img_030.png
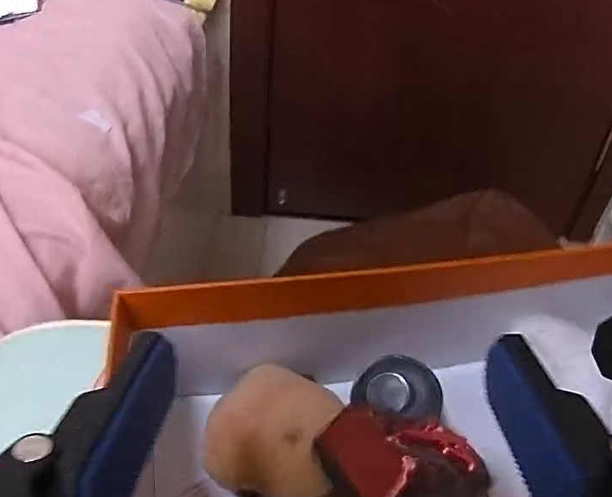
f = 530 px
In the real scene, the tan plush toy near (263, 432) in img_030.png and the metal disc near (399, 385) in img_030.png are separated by 2.2 in, point to point.
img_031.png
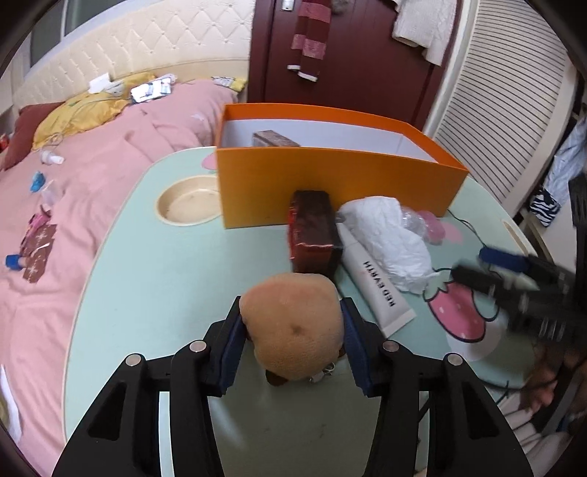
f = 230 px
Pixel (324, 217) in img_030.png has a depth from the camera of 42.1 in.
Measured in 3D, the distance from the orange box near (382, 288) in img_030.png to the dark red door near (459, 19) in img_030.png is 28.6 in.
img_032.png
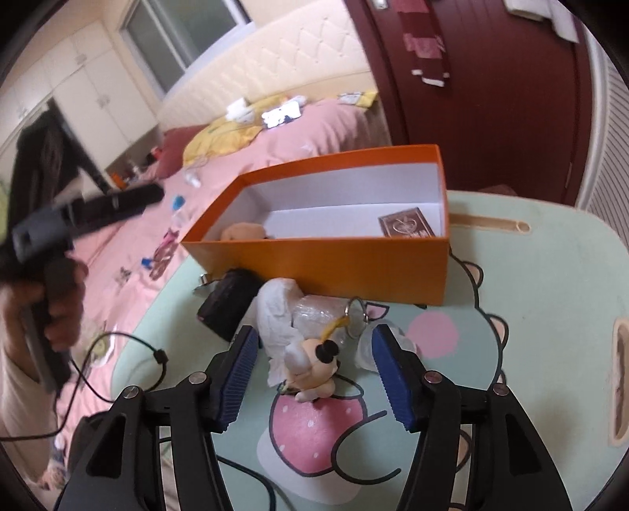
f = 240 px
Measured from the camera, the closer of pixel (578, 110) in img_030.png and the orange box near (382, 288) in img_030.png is the orange box near (382, 288) in img_030.png.
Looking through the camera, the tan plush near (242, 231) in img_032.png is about 10.1 in away.
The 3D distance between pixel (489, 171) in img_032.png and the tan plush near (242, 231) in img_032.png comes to 35.3 in.
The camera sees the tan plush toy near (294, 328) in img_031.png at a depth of 3.6 in.
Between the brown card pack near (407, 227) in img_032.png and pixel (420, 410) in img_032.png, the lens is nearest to pixel (420, 410) in img_032.png.
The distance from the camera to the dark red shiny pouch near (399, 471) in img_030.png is 5.8 in.
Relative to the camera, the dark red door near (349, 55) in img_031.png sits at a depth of 24.1 in.
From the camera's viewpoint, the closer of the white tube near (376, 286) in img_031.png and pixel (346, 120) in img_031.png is the white tube near (376, 286) in img_031.png.
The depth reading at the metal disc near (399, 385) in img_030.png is 7.6 in.
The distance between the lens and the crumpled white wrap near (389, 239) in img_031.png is 5.6 in.
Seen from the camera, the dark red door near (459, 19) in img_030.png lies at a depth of 30.0 in.
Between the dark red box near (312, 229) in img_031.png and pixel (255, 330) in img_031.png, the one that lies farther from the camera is the dark red box near (312, 229) in img_031.png.
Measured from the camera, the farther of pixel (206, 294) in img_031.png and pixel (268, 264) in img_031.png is pixel (268, 264) in img_031.png.
